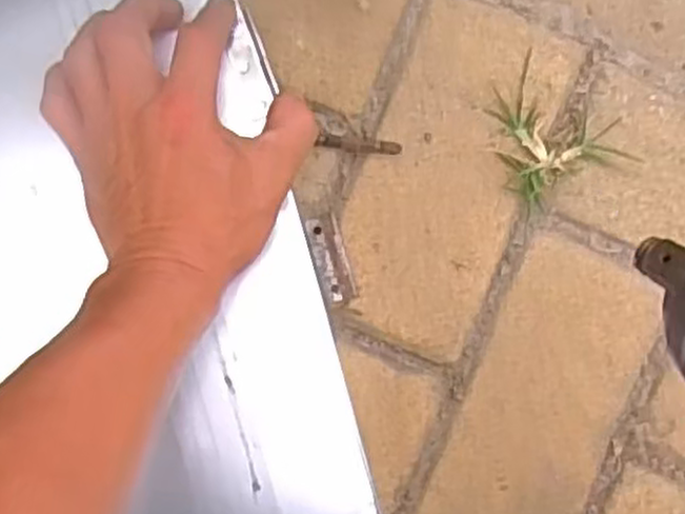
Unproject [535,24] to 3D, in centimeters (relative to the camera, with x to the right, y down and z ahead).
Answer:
(10.5, -12.7, 44.8)

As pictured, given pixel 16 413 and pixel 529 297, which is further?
pixel 529 297

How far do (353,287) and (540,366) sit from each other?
0.114 meters

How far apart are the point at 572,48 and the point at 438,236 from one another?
5.02 inches

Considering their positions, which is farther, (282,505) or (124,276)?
(282,505)

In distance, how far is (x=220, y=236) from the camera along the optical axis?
36.2 cm

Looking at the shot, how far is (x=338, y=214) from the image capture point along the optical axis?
439mm

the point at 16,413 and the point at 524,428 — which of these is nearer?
the point at 16,413

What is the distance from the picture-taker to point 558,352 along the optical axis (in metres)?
0.454

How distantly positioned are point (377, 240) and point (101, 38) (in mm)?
172

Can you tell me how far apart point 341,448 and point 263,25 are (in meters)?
0.224

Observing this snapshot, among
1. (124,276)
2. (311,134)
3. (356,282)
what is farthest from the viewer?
(356,282)

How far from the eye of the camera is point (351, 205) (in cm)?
44.0

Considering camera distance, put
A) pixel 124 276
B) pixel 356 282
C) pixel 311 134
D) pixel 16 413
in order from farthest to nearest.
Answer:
pixel 356 282 → pixel 311 134 → pixel 124 276 → pixel 16 413

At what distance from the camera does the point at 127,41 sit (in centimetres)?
37.0

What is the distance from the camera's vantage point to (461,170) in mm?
443

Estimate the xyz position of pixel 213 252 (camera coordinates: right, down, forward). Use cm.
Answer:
(-5.7, -0.2, 36.1)

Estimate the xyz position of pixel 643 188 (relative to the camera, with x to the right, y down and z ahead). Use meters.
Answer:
(0.168, -0.038, 0.456)

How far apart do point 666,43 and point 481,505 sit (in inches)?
10.87

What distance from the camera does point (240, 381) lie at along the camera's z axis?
16.25 inches

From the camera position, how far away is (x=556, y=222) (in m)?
0.452

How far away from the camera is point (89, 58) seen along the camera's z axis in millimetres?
372

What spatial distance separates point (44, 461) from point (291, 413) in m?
0.169
